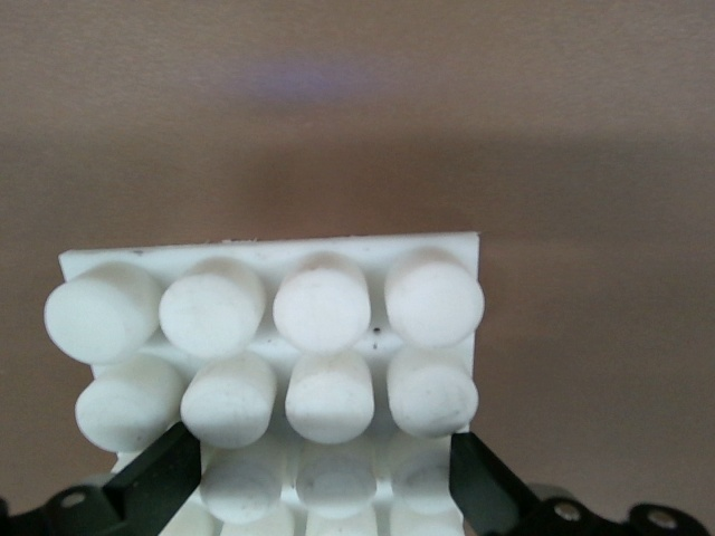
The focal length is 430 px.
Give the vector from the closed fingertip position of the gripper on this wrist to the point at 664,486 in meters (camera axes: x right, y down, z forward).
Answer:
(0.131, 0.026, 0.006)

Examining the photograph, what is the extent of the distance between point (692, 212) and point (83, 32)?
0.606 feet

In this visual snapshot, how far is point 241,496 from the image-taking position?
133mm

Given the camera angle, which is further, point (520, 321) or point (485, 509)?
point (520, 321)

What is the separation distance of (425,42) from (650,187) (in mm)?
81

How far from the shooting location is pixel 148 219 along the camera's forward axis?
5.22 inches

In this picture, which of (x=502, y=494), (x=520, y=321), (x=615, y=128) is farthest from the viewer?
(x=520, y=321)

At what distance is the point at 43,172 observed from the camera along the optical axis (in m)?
0.127

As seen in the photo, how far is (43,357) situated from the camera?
149 millimetres

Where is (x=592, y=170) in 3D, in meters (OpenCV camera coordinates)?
(0.070, -0.030, 0.129)

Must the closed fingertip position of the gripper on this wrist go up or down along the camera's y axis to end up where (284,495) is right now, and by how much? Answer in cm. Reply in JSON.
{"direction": "down", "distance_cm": 1.8}

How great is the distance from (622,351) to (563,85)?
0.302 feet

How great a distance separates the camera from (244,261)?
12.6 centimetres

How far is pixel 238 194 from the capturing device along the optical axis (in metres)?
0.130

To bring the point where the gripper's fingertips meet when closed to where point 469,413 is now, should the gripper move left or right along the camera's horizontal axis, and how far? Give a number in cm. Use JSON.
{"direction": "right", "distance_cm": 4.3}

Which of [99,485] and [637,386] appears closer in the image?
[99,485]

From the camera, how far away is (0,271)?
13.8 centimetres

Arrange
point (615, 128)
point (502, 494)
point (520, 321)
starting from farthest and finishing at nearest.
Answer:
point (520, 321) > point (615, 128) > point (502, 494)

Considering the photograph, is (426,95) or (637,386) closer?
(426,95)

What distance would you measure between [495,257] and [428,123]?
4.7 cm

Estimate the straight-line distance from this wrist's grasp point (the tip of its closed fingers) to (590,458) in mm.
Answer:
100

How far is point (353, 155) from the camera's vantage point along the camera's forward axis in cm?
12.7

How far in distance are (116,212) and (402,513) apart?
13.4 centimetres

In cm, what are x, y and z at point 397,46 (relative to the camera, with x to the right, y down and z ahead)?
(1.0, -6.1, 11.7)

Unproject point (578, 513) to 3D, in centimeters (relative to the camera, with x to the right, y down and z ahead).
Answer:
(5.2, 5.8, 10.2)

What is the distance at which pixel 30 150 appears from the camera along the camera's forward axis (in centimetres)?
12.5

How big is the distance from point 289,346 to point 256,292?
0.022 m
